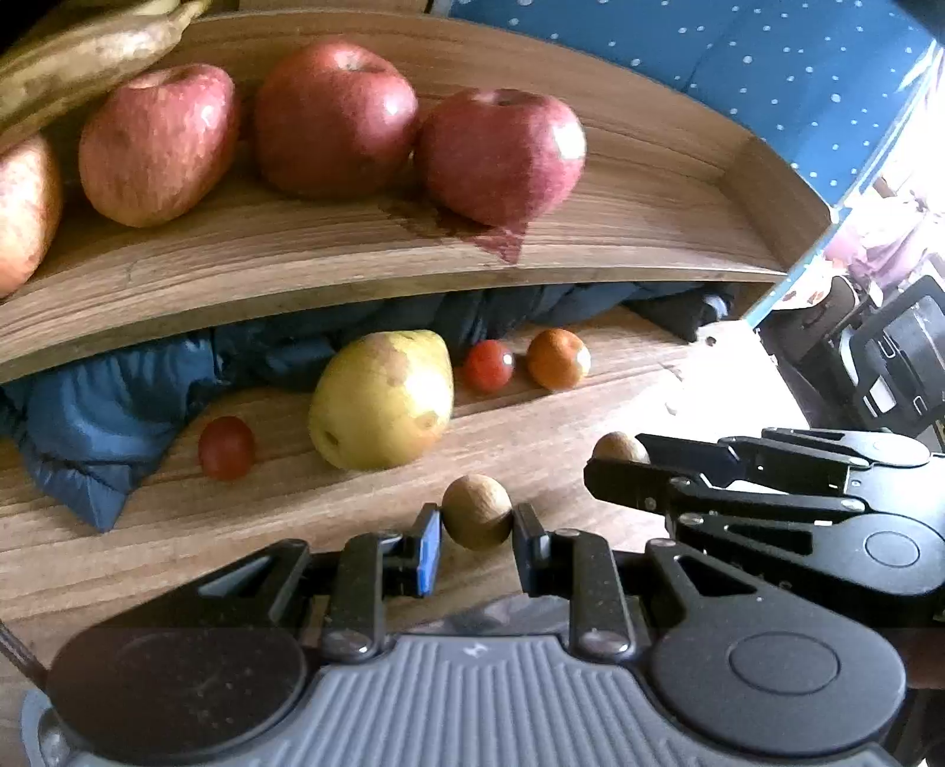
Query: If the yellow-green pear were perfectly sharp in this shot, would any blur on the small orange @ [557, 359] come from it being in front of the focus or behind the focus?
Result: Behind the focus
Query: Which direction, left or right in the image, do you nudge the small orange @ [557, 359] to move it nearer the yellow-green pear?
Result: Left
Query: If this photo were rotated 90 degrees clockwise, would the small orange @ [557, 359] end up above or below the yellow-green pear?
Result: Below
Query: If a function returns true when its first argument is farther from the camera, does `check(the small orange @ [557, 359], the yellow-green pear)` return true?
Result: Yes
